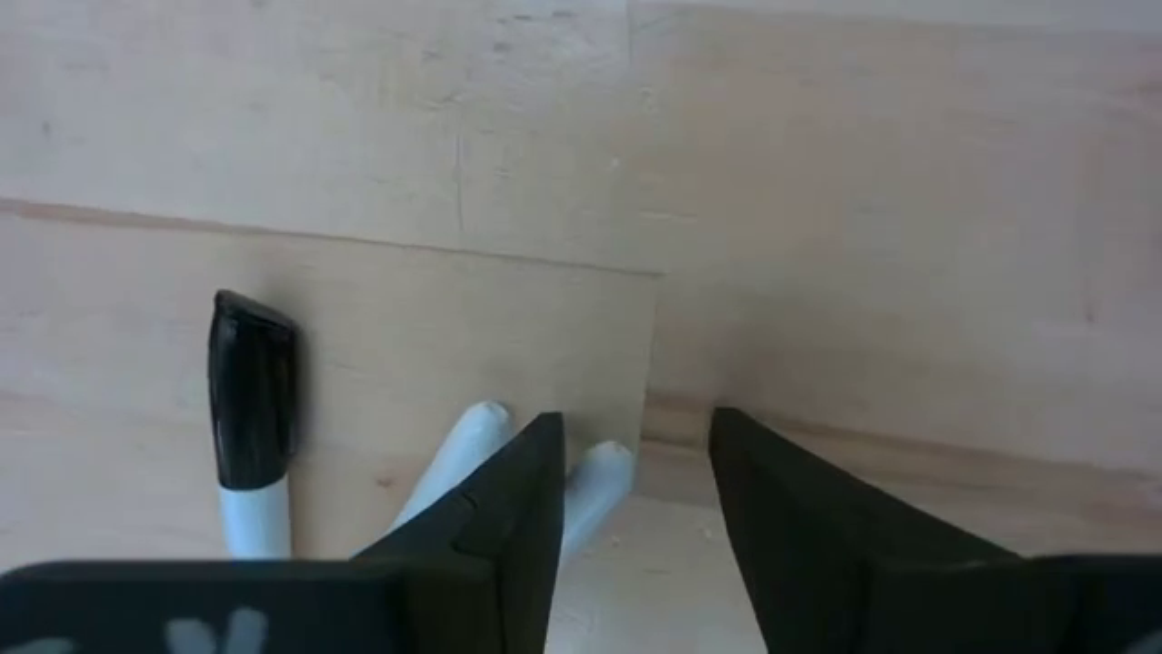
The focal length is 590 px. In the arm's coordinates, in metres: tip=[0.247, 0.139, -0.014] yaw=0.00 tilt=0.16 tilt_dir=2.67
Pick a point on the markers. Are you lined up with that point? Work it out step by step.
Markers: at (255, 427)
Spot straight below the gripper: (640, 423)
Offset right in the picture ≈ -0.073 m
Offset up in the picture ≈ -0.002 m
Picture right, in the arm's axes = (cos(yaw), sin(yaw)) = (cos(0.00), sin(0.00)) = (1.000, 0.000)
Picture up, in the arm's axes = (-sin(yaw), cos(yaw)) = (0.000, 1.000)
Move = offset right * picture right + offset up * picture up = -0.073 * (1.000, 0.000) + (-0.002) * (0.000, 1.000) = (-0.073, -0.002) m
New position = tip + move = (0.247, 0.139) + (-0.073, -0.002) = (0.174, 0.137) m
Distance to move = sqrt((-0.073)^2 + (-0.002)^2) = 0.073 m
Lined up (within 0.02 m)? 0.073 >= 0.02, so no
